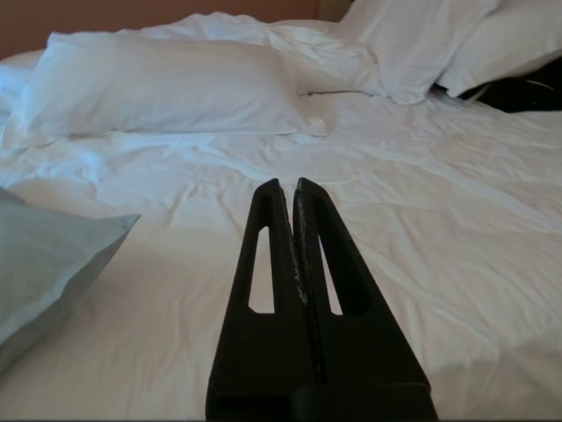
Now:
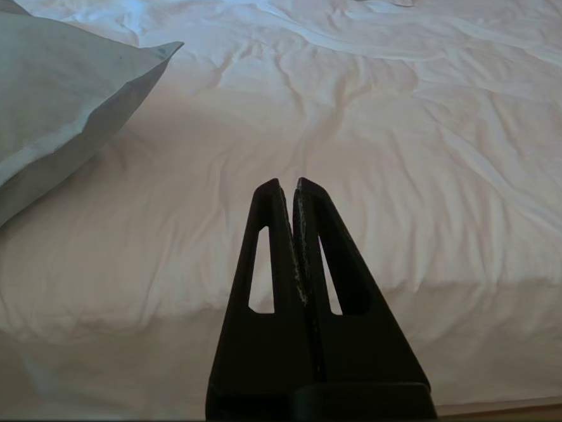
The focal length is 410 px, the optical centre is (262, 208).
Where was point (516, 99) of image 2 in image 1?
[417, 210]
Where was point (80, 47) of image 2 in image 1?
[55, 227]
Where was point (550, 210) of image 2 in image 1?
[452, 304]
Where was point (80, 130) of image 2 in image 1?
[58, 296]
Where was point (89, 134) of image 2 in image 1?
[65, 297]
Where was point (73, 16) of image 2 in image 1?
[35, 171]
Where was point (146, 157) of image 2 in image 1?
[112, 303]
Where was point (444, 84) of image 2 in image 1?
[359, 203]
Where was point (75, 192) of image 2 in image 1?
[49, 345]
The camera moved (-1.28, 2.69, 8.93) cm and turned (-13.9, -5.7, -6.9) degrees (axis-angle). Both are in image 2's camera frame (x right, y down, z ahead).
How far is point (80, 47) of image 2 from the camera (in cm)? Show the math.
Match in image 1: (55, 227)
Lens distortion: small
Corrected for the turn = (55, 227) rotated by (13.9, 5.7, 6.9) degrees = (105, 106)
Disparity in y = 106 - 47 = 59 px
Pixels from centre = 106 - 208 = -102 px
Depth = (focal length * move down - pixels from centre * move ahead) / disparity = (410 * 2.69 - (-102) * 8.93) / 59 = (1102.9 - (-910.86)) / 59 = 2013.76 / 59 = 34.1 cm
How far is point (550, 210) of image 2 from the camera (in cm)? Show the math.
Match in image 1: (452, 304)
Lens distortion: small
Corrected for the turn = (452, 304) rotated by (13.9, 5.7, 6.9) degrees = (489, 230)
Disparity in x = 489 - 550 = -61 px
Pixels from centre = 489 - 262 = 227 px
Depth = (focal length * move right - pixels from centre * move ahead) / disparity = (410 * (-1.28) - 227 * 8.93) / (-61) = (-524.8 - 2027.11) / (-61) = -2551.91 / (-61) = 41.8 cm
